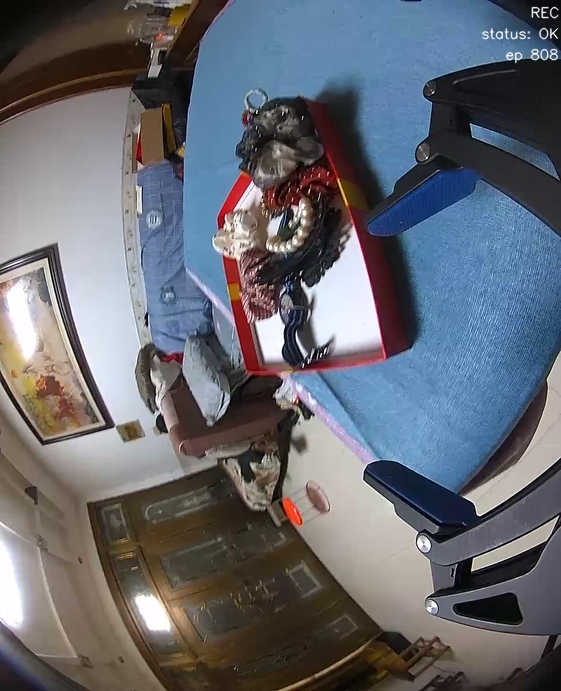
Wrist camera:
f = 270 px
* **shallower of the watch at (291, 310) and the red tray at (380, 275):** The red tray
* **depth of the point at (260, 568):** 240 centimeters
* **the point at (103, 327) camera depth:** 185 centimeters
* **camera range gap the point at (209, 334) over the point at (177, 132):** 103 centimeters
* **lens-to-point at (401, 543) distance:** 132 centimeters
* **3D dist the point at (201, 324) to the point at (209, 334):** 11 centimeters
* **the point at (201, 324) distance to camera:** 193 centimeters
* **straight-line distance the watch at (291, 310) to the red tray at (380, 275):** 12 centimeters
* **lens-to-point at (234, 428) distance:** 179 centimeters
